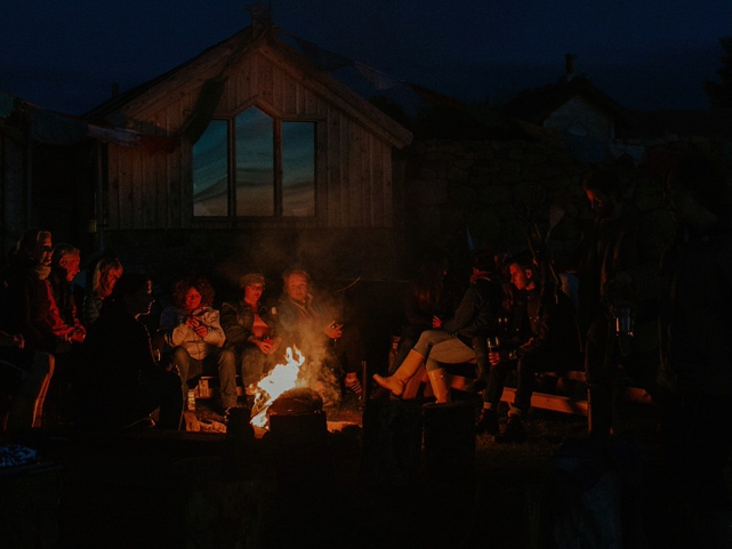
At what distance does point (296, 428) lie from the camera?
19.2 ft

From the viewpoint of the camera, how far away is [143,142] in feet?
42.5

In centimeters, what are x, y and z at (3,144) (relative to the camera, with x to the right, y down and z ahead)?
(-423, -152, 1160)

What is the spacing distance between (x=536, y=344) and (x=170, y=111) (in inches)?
273

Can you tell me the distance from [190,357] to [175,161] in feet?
16.3

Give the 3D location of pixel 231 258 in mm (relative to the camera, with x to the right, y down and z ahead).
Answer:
(-1770, -209, 13341)

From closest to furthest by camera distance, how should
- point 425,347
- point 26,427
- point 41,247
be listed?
point 26,427 → point 41,247 → point 425,347

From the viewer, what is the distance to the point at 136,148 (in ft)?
43.0

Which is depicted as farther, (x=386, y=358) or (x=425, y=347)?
(x=386, y=358)

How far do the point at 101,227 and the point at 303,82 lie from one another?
11.2 feet

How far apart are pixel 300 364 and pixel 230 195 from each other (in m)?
4.63

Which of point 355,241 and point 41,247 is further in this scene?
point 355,241

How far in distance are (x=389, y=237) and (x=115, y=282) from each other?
7.84 metres

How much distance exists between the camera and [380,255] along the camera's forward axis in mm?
14311

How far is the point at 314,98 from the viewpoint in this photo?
45.9 feet

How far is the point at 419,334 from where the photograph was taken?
9.31 meters

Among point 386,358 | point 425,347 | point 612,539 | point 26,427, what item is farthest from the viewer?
point 386,358

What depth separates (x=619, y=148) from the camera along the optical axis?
15273mm

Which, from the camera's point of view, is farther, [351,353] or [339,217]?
[339,217]

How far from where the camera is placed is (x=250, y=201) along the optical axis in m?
13.7

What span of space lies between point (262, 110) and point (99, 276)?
6.40m

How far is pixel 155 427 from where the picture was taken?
22.1 feet

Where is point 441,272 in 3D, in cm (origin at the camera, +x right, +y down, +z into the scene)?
(67, -2, 929)
